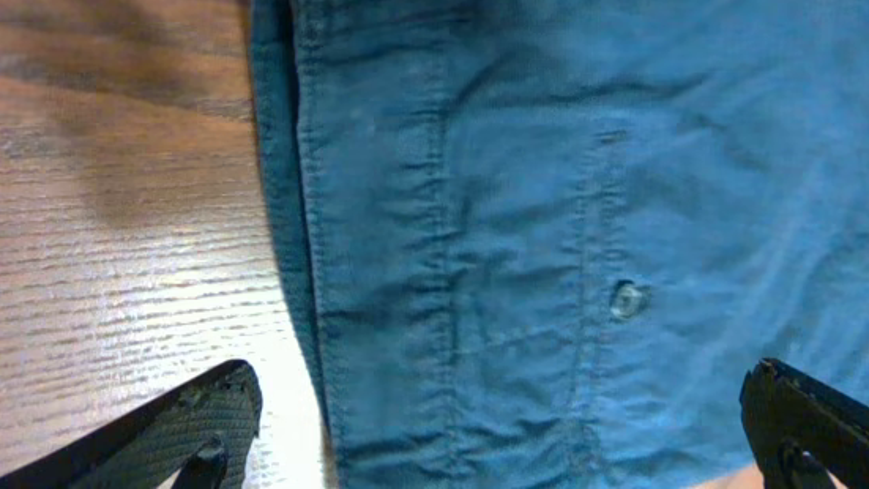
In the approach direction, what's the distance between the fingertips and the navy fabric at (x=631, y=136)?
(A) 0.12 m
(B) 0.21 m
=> (A)
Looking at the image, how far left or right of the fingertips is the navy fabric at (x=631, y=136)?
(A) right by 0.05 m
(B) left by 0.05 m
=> (A)
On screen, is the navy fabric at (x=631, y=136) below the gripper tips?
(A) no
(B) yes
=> (A)
